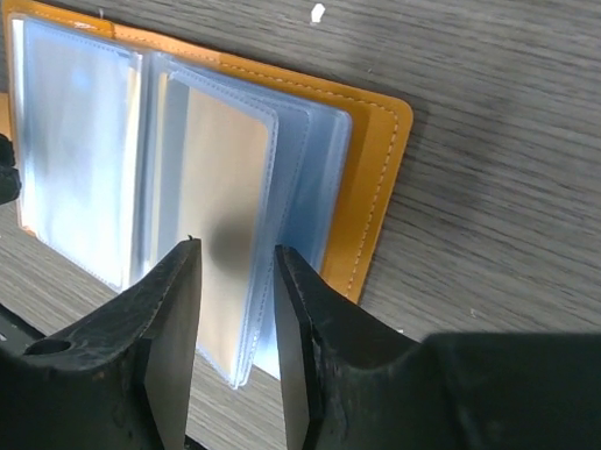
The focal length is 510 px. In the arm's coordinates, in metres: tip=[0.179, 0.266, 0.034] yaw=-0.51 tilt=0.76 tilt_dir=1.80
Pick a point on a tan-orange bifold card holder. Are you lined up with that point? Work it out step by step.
Tan-orange bifold card holder: pixel (183, 142)
Where the gripper would land if it went straight down: (243, 246)
Offset right in the image: about -0.025 m
Offset up in the image: about 0.028 m
Image right, in the arm's axes = (cos(yaw), sin(yaw)) = (cos(-0.51), sin(-0.51)) = (0.873, -0.488)
Image up, in the arm's axes = (-sin(yaw), cos(yaw)) = (0.488, 0.873)
Move = offset right * image right + offset up * image up = -0.025 * (0.873, -0.488) + 0.028 * (0.488, 0.873) = (-0.008, 0.037) m
Target = tip + move = (0.179, 0.266) + (-0.008, 0.037) = (0.171, 0.303) m
Distance to move = sqrt((-0.008)^2 + 0.037^2) = 0.038 m
Lined up (within 0.02 m)? 0.038 >= 0.02, so no
